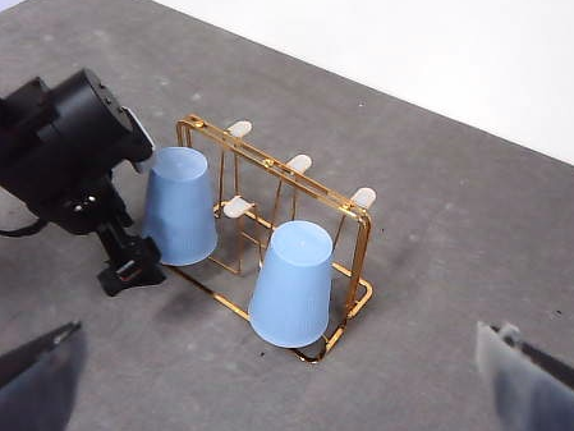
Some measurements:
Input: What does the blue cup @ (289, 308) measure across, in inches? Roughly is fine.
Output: 3 in
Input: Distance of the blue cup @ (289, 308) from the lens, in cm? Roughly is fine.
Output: 53 cm
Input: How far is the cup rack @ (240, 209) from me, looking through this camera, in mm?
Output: 558 mm
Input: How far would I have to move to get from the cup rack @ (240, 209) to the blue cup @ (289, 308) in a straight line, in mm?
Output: 108 mm
